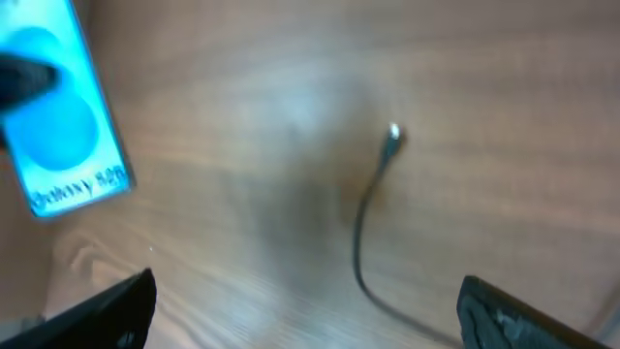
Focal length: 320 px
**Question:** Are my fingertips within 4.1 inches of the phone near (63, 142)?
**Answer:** No.

